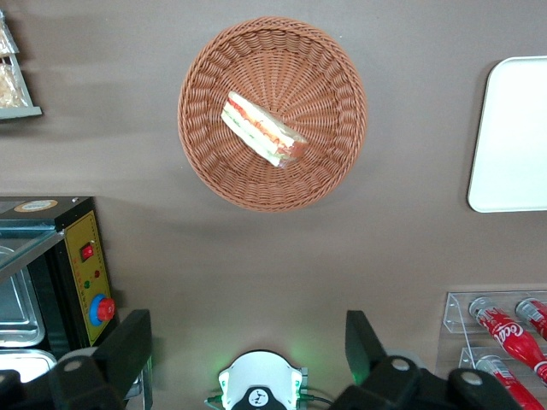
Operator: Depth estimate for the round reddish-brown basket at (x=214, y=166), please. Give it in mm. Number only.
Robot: 562
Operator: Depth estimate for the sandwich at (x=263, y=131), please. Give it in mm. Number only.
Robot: 473
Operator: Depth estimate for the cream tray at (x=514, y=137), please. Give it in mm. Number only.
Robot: 574
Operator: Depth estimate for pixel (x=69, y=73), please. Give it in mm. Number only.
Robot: 538
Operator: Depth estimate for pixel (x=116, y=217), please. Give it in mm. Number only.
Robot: 624
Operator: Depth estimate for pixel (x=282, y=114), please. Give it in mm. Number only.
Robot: 549
